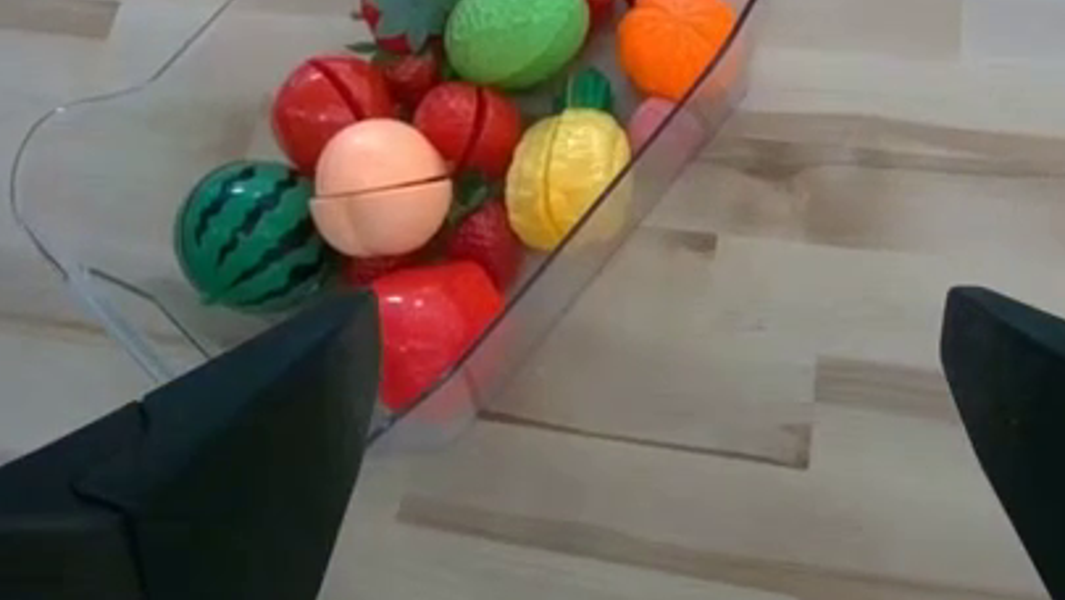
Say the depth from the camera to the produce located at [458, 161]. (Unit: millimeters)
~338 millimeters.
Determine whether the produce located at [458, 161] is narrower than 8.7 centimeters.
Yes.
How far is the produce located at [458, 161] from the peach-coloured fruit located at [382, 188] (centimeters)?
~4.0 centimeters.
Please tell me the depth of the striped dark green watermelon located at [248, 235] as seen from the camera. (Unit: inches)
~12.7 inches.
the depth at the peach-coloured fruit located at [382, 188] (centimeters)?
~30.5 centimeters.
